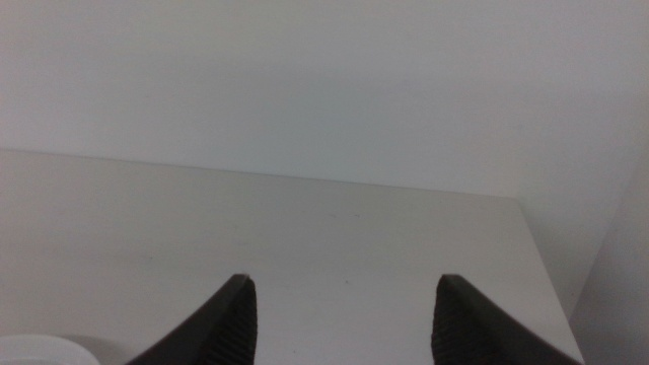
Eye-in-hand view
Tell me whether the point at column 265, row 304 is closer to the camera than the point at column 477, row 97. Return JSON.
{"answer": true}

The point at column 642, row 62 vs the point at column 132, row 295: is the first one nearer the camera? Return JSON.
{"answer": false}

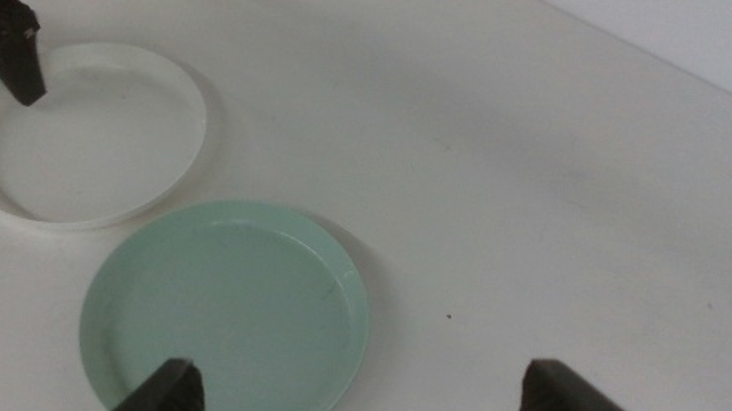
Tell me whether the point at column 375, row 53 is closer to the camera than the point at column 83, row 169. Return JSON.
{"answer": false}

The point at column 283, row 97 vs the point at column 407, row 292: is the first one nearer the camera? Return JSON.
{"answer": false}

